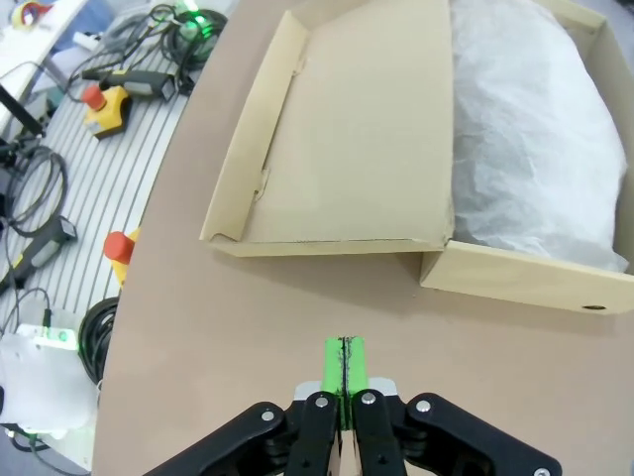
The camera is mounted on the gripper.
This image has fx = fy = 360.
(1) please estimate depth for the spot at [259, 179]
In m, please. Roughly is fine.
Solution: 0.37 m or so.
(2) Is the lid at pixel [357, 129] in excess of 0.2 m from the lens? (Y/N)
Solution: Y
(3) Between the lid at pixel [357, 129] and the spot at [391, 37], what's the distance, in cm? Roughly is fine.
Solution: I'd say 12 cm.
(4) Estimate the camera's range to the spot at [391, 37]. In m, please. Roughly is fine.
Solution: 0.31 m from the camera.
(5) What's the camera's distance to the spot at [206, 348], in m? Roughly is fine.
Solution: The depth is 0.33 m.
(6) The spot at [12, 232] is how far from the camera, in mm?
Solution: 576 mm or so.
